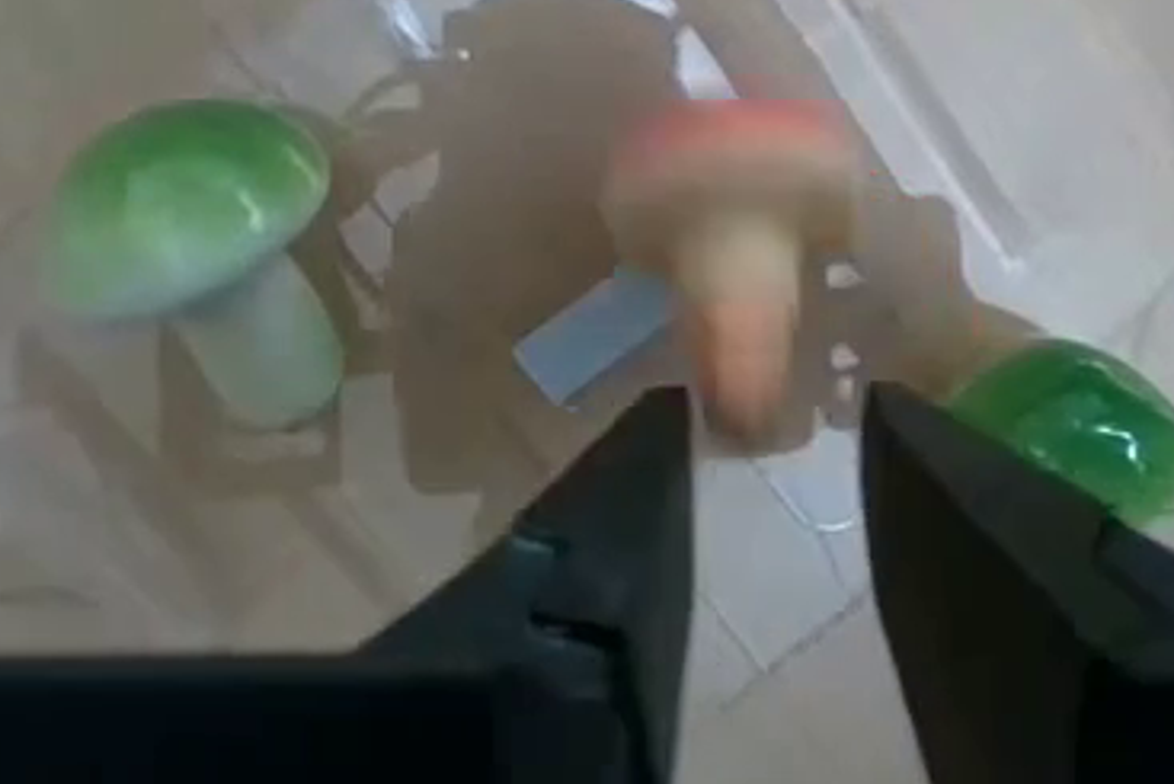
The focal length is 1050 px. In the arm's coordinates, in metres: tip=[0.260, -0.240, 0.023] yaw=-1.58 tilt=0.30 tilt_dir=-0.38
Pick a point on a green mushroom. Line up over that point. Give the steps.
Green mushroom: at (193, 190)
Where the gripper would land: (752, 426)
Gap right in the image: about -0.055 m
Gap up in the image: about 0.026 m
Image right, in the arm's axes = (cos(yaw), sin(yaw)) = (cos(-1.58), sin(-1.58)) = (-0.009, -1.000)
Image up, in the arm's axes = (-sin(yaw), cos(yaw)) = (1.000, -0.009)
Move = gap right * image right + gap up * image up = -0.055 * (-0.009, -1.000) + 0.026 * (1.000, -0.009) = (0.026, 0.055) m
New position = tip + move = (0.260, -0.240) + (0.026, 0.055) = (0.286, -0.185) m
Length of the move = sqrt(0.026^2 + 0.055^2) = 0.061 m
Already lined up (within 0.02 m)? 0.061 >= 0.02, so no
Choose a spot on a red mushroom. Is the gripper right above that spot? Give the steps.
Red mushroom: at (734, 174)
Where the gripper would land: (752, 426)
Gap right in the image: about -0.003 m
Gap up in the image: about 0.028 m
Image right, in the arm's axes = (cos(yaw), sin(yaw)) = (cos(-1.58), sin(-1.58)) = (-0.009, -1.000)
Image up, in the arm's axes = (-sin(yaw), cos(yaw)) = (1.000, -0.009)
Move = gap right * image right + gap up * image up = -0.003 * (-0.009, -1.000) + 0.028 * (1.000, -0.009) = (0.028, 0.003) m
New position = tip + move = (0.260, -0.240) + (0.028, 0.003) = (0.288, -0.237) m
Length of the move = sqrt(0.028^2 + 0.003^2) = 0.028 m
Lined up (within 0.02 m)? 0.028 >= 0.02, so no
